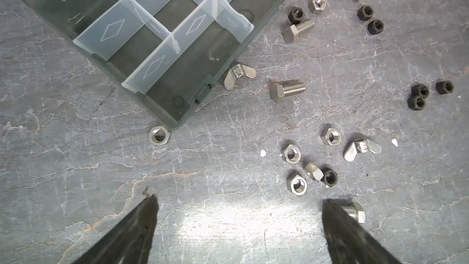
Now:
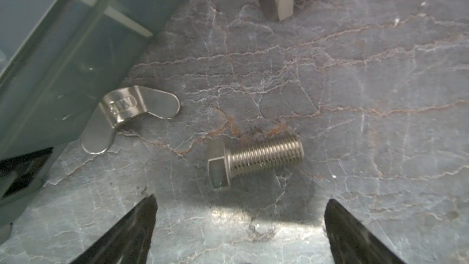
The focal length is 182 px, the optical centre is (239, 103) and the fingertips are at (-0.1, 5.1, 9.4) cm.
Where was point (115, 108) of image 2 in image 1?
[236, 71]
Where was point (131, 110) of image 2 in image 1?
[241, 72]
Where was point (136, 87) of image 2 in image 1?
[241, 64]
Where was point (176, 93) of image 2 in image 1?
[254, 68]
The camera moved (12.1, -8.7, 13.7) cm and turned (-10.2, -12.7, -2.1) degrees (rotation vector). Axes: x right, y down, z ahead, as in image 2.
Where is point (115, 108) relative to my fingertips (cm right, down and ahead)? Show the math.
In image 1: (236, 71)
Lens distortion: small
Without the rotation = (236, 71) rotated by (10.2, 12.7, 2.1) degrees = (280, 36)
Disparity in x = 280 − 115 = 165 px
Pixels from centre = 280 − 239 = 41 px
Depth = (focal length × move right − pixels from centre × move ahead) ÷ disparity = (182 × 12.1 − 41 × 13.7) ÷ 165 = (2202.2 − 561.7) ÷ 165 = 1640.5 ÷ 165 = 9.9 cm
Right of the camera = (x − centre x) × depth ÷ focal length = (115 − 239) × 9.9 ÷ 182 = -6.7 cm
Down from the camera = (y − centre y) × depth ÷ focal length = (108 − 103) × 9.9 ÷ 182 = 0.3 cm
Offset = (right, down, depth) − fingertips = (-6.7, 0.3, 9.9) − (-0.1, 5.1, 9.4) = (-6.6, -4.8, 0.5) cm
Would the fingertips close on that exact spot? no
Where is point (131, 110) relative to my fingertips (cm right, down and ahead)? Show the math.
In image 1: (241, 72)
Lens distortion: small
Without the rotation = (241, 72) rotated by (10.2, 12.7, 2.1) degrees = (285, 37)
Disparity in x = 285 − 131 = 154 px
Pixels from centre = 285 − 239 = 46 px
Depth = (focal length × move right − pixels from centre × move ahead) ÷ disparity = (182 × 12.1 − 46 × 13.7) ÷ 154 = (2202.2 − 630.2) ÷ 154 = 1572 ÷ 154 = 10.2 cm
Right of the camera = (x − centre x) × depth ÷ focal length = (131 − 239) × 10.2 ÷ 182 = -6.1 cm
Down from the camera = (y − centre y) × depth ÷ focal length = (110 − 103) × 10.2 ÷ 182 = 0.4 cm
Offset = (right, down, depth) − fingertips = (-6.1, 0.4, 10.2) − (-0.1, 5.1, 9.4) = (-6.0, -4.7, 0.8) cm
Would the fingertips close on that exact spot? no
